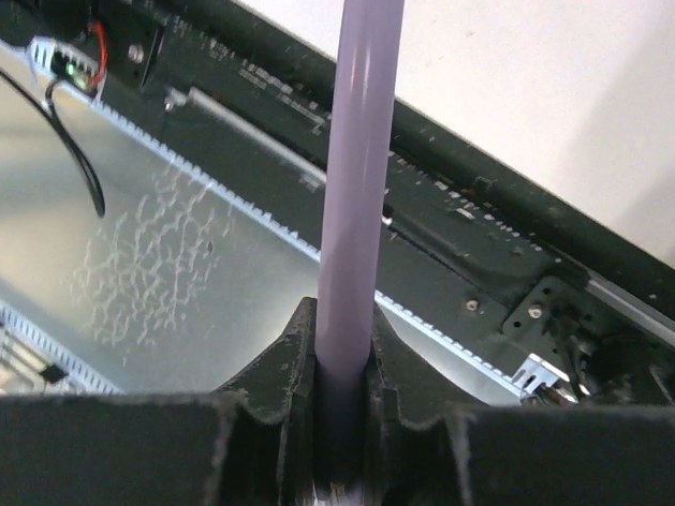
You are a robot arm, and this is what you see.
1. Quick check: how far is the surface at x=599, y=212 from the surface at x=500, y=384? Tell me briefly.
The surface at x=500, y=384 lies at a distance from the surface at x=599, y=212 of about 18.0 centimeters.
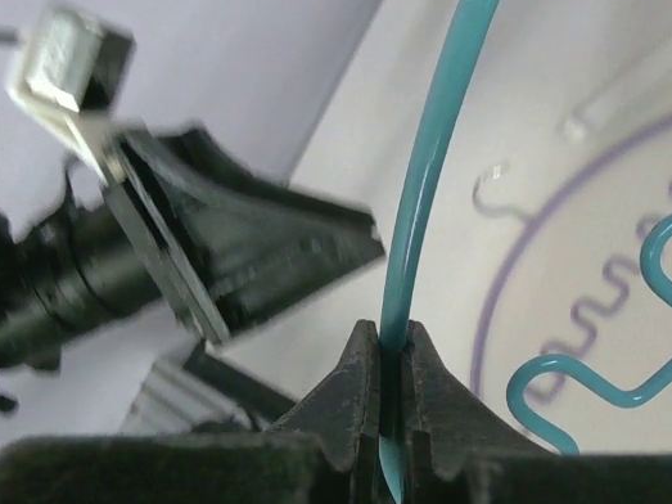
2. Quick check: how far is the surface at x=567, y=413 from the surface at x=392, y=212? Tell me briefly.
The surface at x=392, y=212 lies at a distance from the surface at x=567, y=413 of about 30.6 centimeters.
